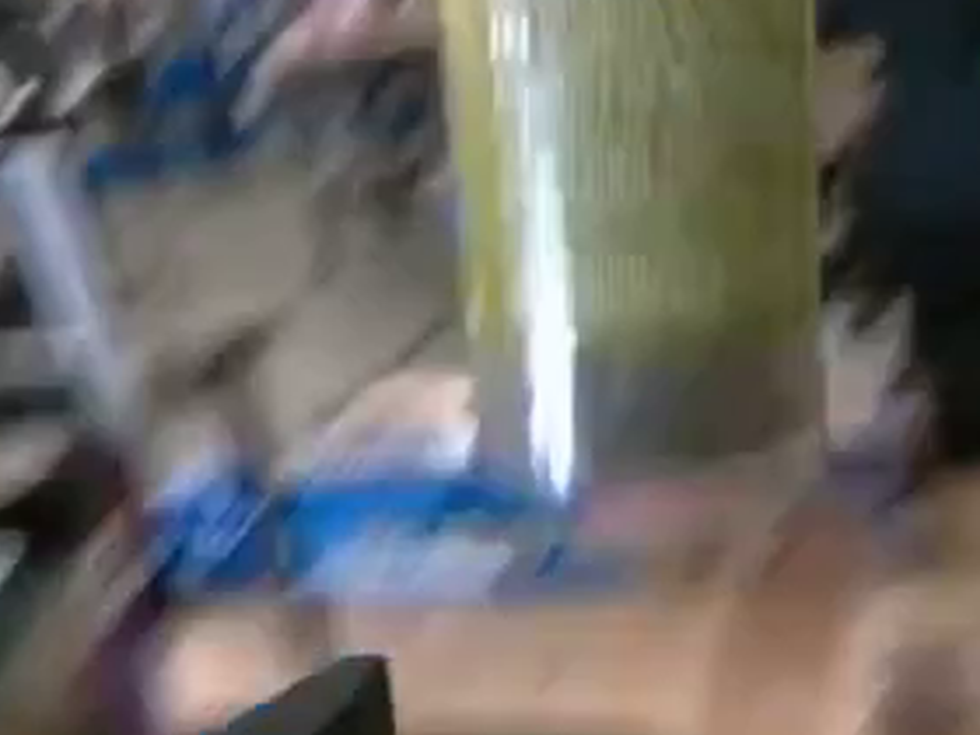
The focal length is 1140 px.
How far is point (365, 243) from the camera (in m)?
3.63
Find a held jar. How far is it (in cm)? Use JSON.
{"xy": [635, 180], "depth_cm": 11.4}
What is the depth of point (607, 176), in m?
0.11
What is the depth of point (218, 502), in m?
0.53
